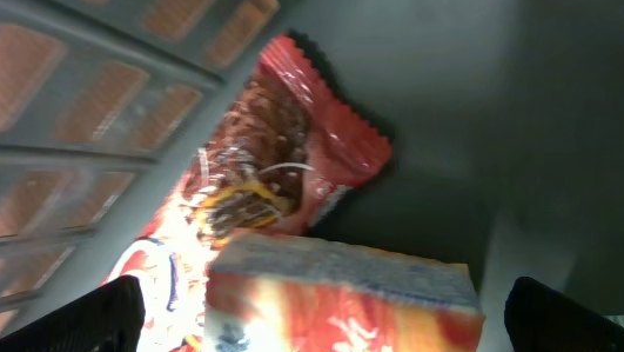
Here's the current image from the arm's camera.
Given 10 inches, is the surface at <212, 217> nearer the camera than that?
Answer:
Yes.
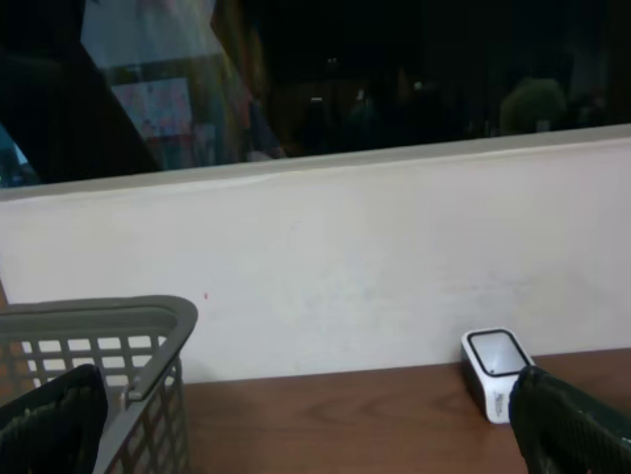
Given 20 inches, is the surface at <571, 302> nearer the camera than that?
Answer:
No.
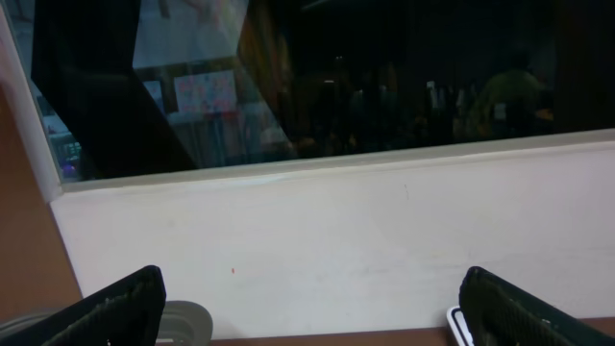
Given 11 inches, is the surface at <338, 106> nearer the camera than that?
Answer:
No.
